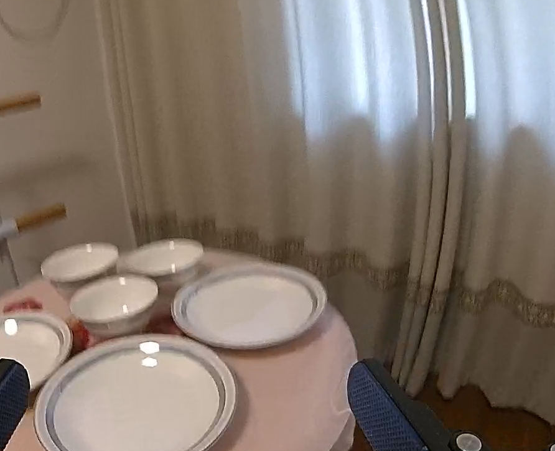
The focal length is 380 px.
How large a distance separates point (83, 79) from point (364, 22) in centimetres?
135.0

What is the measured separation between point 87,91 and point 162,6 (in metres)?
0.643

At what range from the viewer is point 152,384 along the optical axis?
1.290 feet

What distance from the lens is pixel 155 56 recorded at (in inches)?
53.42

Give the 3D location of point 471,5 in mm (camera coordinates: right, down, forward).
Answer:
(554, -572, 806)

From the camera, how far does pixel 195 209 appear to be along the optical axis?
5.242 ft

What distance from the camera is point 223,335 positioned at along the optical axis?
49.5cm

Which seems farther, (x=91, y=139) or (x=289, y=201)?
(x=91, y=139)

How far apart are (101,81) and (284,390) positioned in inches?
71.12

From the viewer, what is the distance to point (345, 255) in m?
1.304

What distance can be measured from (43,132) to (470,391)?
2.131 meters

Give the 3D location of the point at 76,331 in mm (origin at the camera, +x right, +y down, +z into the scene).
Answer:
(-285, 154, 485)

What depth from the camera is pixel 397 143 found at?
1.047 metres

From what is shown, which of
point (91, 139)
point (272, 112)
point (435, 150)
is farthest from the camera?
point (91, 139)

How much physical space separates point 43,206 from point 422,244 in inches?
63.54

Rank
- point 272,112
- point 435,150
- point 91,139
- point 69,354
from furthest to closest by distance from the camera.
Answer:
point 91,139
point 272,112
point 435,150
point 69,354

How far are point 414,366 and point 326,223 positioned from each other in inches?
22.38

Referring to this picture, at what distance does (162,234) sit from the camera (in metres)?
1.756

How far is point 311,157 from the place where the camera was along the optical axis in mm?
1180

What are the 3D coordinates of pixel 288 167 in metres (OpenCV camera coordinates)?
(0.041, -0.197, 1.311)

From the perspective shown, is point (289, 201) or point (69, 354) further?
point (289, 201)

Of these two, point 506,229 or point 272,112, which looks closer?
point 506,229

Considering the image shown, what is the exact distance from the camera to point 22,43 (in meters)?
1.289
